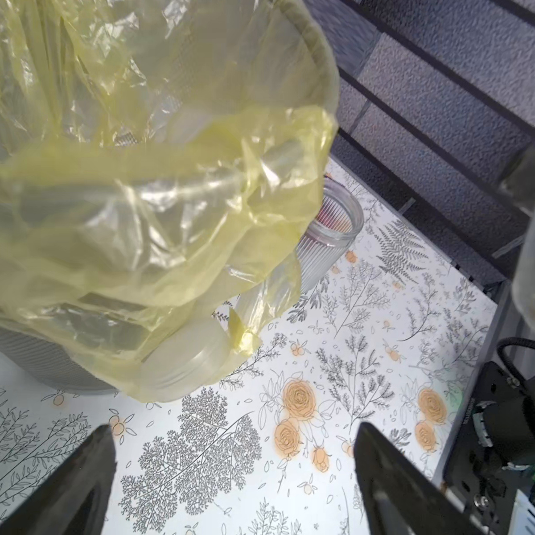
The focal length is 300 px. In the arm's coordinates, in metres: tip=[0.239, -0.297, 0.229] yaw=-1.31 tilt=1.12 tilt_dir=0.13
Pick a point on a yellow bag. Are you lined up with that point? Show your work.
Yellow bag: at (88, 103)
Spot straight below the gripper: (167, 479)
Error right in the image ≈ -0.098 m
Error up in the image ≈ 0.205 m
Image right, in the arm's axes = (cos(yaw), sin(yaw)) = (cos(-1.31), sin(-1.31)) = (0.258, -0.966)
Image up, in the arm's axes = (-sin(yaw), cos(yaw)) = (0.966, 0.258)
Move = error right · image right + error up · image up = -0.098 · (0.258, -0.966) + 0.205 · (0.966, 0.258) = (0.173, 0.148) m
Target = tip + move = (0.239, -0.297) + (0.173, 0.148) = (0.412, -0.149) m
Distance to move = √(0.173² + 0.148²) = 0.228 m
Lined up (within 0.02 m)? 0.228 ≥ 0.02, so no
